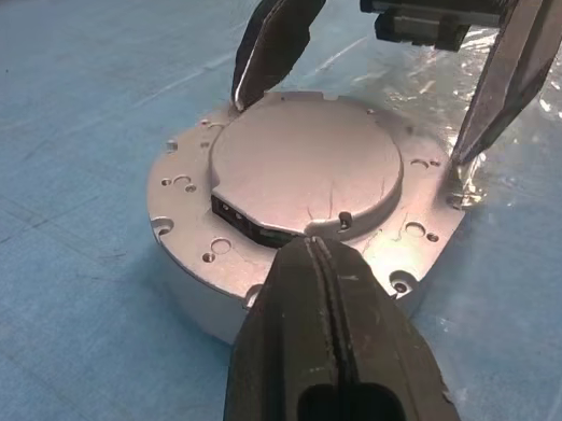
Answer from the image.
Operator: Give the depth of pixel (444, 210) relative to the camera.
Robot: 11.9 centimetres
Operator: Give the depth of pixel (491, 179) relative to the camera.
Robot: 20.3 centimetres
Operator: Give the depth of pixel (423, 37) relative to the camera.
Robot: 16.8 centimetres
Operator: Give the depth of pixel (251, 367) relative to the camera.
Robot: 6.2 centimetres
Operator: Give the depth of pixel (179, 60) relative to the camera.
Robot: 29.5 centimetres
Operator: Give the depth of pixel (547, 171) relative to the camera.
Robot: 20.9 centimetres
